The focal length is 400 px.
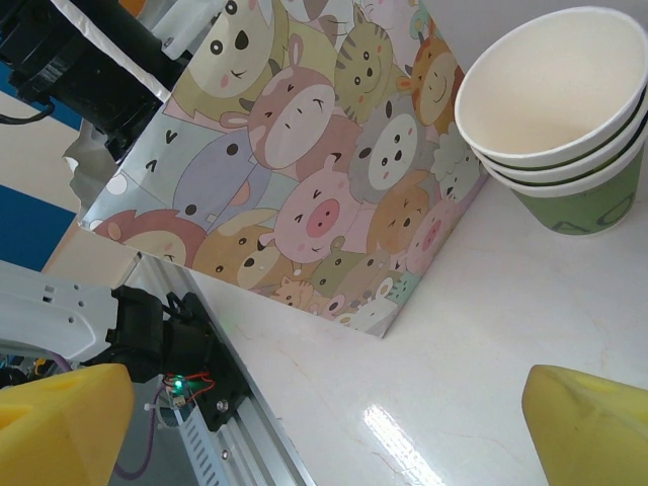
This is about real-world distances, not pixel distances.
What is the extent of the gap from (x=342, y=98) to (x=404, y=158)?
0.069m

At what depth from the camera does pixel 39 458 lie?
6.7cm

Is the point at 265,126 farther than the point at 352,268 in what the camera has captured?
No

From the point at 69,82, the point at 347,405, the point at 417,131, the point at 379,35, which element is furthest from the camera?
the point at 347,405

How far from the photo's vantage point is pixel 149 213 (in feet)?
0.609

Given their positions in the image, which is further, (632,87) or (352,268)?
(352,268)

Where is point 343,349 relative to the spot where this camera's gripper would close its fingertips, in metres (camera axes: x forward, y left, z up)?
(0.294, -0.020, -0.071)

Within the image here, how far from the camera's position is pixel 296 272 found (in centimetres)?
25.7

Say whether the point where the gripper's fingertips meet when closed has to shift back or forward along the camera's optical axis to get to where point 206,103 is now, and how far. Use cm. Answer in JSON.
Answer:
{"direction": "forward", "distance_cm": 7.9}

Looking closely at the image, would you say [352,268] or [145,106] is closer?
[145,106]

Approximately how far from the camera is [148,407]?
53.0cm

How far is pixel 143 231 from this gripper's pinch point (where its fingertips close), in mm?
134

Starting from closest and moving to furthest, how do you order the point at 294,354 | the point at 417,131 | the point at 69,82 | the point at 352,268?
the point at 69,82
the point at 417,131
the point at 352,268
the point at 294,354

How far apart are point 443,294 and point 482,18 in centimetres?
30.6

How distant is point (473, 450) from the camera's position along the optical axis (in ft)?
0.945

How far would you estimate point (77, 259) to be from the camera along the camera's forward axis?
67.9cm

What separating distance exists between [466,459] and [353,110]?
0.845 ft

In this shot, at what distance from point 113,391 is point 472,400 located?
0.920ft

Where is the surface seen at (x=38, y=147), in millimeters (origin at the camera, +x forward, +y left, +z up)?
(567, 408, 138)

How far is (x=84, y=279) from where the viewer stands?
0.700m

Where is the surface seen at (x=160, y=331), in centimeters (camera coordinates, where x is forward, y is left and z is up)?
(43.1, 17.6, -9.6)

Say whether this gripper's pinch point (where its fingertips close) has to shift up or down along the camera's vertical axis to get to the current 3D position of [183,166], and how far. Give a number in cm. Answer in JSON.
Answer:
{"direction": "up", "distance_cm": 6.9}

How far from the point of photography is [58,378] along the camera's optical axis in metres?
0.084

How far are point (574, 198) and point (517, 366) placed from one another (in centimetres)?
13.2

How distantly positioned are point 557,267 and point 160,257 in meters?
0.275

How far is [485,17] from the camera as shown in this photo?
16.68 inches

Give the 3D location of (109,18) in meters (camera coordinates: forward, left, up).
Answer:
(0.178, 0.096, 0.101)
